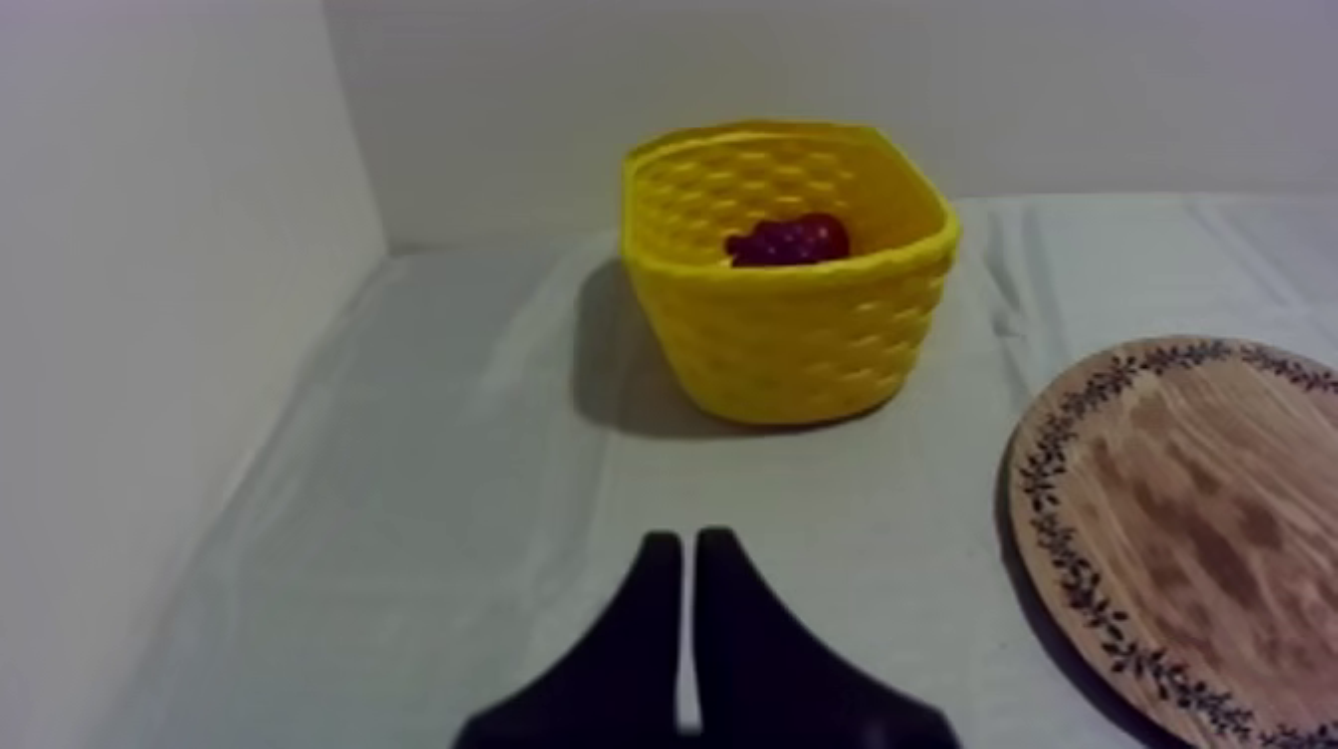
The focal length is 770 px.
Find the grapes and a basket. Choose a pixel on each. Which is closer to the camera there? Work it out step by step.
Grapes: pixel (789, 242), depth ~ 52.1 cm
Basket: pixel (795, 339), depth ~ 40.1 cm
Depths: 40.1 < 52.1
Closer: basket
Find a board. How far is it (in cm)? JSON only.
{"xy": [1195, 520], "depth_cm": 33.3}
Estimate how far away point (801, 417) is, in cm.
44.3
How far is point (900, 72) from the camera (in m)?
0.610
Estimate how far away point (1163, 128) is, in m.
0.604
